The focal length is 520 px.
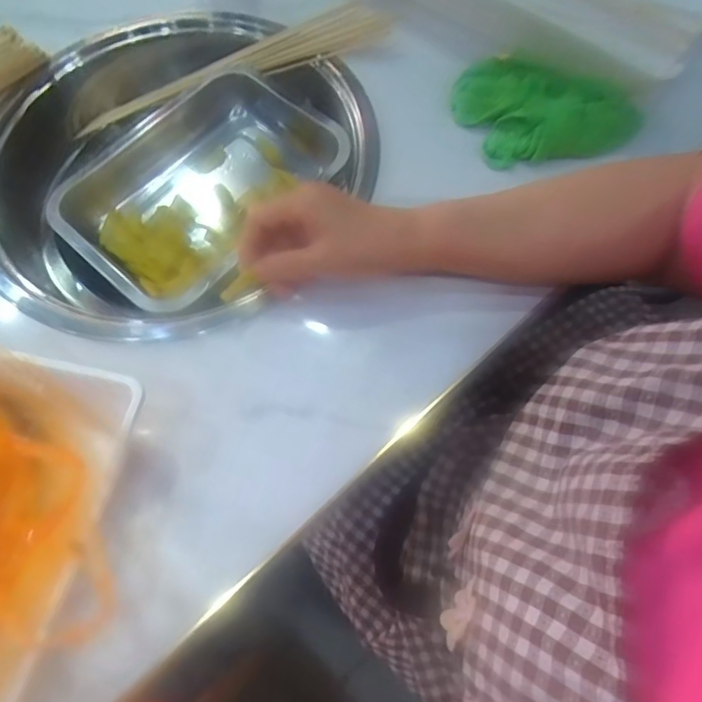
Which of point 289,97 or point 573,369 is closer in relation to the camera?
point 573,369

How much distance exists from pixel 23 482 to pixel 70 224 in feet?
0.874

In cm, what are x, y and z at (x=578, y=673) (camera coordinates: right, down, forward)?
(9.9, 14.1, 22.7)

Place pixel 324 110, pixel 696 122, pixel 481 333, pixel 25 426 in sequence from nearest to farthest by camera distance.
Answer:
pixel 25 426
pixel 481 333
pixel 324 110
pixel 696 122

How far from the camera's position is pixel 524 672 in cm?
25.3

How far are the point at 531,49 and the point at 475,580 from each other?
1.791 ft

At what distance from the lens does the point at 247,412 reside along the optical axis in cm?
41.1

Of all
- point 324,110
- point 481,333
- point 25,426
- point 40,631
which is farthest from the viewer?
point 324,110

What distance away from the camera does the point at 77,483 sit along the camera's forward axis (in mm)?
334

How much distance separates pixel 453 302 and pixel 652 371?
0.166m

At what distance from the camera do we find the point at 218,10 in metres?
0.621

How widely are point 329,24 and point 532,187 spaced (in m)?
0.313

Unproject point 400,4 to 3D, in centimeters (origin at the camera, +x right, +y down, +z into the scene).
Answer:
(5.9, -41.3, 62.0)

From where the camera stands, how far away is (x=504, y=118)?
1.613 ft

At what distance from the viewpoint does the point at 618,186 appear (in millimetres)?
376

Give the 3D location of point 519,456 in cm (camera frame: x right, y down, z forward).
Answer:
(11.7, 7.4, 36.2)

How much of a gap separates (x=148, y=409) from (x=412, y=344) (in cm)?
21.6

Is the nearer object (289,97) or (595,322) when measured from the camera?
(289,97)

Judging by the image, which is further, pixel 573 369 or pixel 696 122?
pixel 696 122

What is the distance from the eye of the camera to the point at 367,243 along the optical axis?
1.303 feet

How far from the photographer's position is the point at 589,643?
0.234m

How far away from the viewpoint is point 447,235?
401 millimetres

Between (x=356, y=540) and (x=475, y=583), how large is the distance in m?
0.258
